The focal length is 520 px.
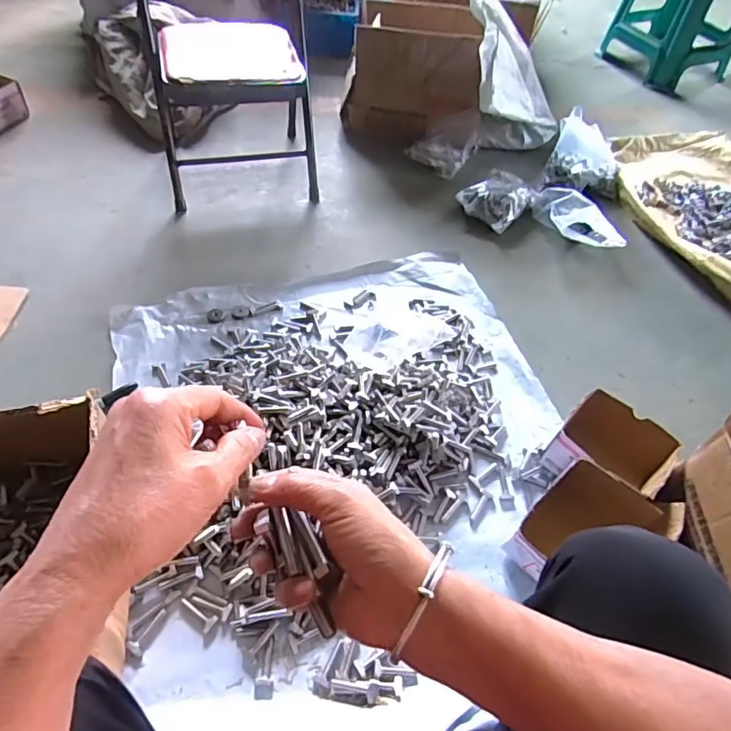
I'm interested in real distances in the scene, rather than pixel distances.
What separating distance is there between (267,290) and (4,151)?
80.5 centimetres

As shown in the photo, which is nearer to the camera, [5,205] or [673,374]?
[673,374]

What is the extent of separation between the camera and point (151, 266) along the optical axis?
1.047m

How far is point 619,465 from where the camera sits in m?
0.795

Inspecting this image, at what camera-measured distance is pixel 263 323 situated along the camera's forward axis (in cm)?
96.6

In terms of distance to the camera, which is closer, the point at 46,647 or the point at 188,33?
the point at 46,647

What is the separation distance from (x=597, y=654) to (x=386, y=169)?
4.146 ft

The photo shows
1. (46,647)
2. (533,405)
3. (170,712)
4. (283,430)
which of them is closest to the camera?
(46,647)

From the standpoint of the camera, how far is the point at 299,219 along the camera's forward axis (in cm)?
119.5

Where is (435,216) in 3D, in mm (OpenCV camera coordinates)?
(164, -347, 1221)

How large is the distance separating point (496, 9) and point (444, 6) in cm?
29.7

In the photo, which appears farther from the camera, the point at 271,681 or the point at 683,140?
the point at 683,140

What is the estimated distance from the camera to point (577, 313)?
1018mm

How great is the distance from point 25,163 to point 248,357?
83.5 centimetres

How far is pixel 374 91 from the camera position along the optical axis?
4.411 feet

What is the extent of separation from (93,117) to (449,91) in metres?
0.943

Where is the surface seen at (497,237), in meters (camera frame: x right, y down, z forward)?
(0.299, -0.290, 1.181)

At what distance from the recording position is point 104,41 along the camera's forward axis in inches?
54.02

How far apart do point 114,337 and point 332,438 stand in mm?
456

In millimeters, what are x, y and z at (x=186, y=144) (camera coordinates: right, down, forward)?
(-471, -579, 1371)

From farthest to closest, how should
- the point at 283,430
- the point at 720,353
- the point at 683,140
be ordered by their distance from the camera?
the point at 683,140 > the point at 720,353 > the point at 283,430

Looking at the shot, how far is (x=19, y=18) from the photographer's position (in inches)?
71.75

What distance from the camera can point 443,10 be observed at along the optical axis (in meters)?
1.424
